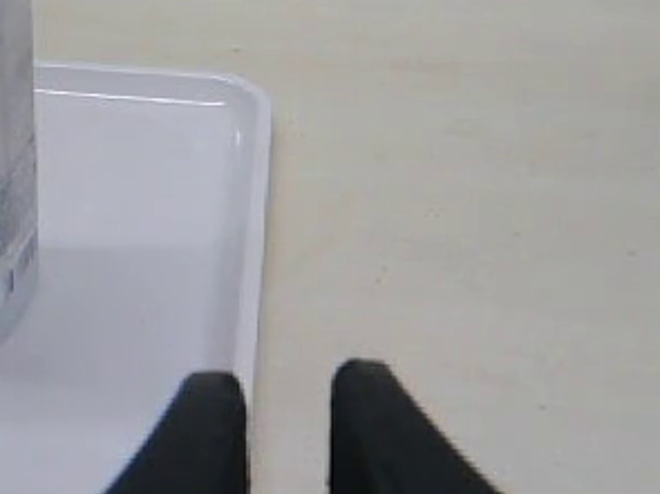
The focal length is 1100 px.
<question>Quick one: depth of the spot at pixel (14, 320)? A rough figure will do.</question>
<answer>Relative to the camera, the spot at pixel (14, 320) sits at a depth of 399 millimeters.</answer>
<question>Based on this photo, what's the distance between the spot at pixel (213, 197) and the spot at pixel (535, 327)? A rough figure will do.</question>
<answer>In the real scene, the spot at pixel (213, 197) and the spot at pixel (535, 327) are separated by 145 millimeters, point to point.</answer>
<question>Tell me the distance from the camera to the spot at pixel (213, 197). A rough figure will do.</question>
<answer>The camera sees the spot at pixel (213, 197) at a depth of 475 millimeters.</answer>
